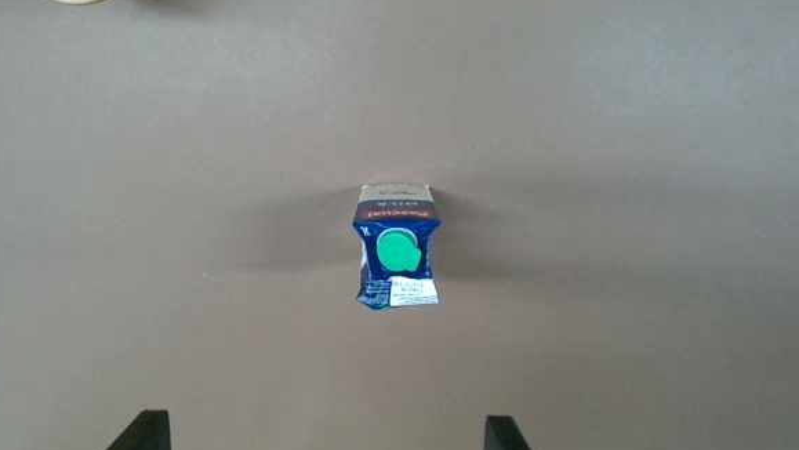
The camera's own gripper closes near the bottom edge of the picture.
What left/right and up/down correction puts the green cap seen at (399, 250) dead ahead of the jaws? Answer: right: 3.9cm, up: 3.4cm
Would moving the gripper 62cm in its pointing direction leave it still before the green cap seen at (399, 250)? Write 1 for yes and 0 for no. Answer: 0
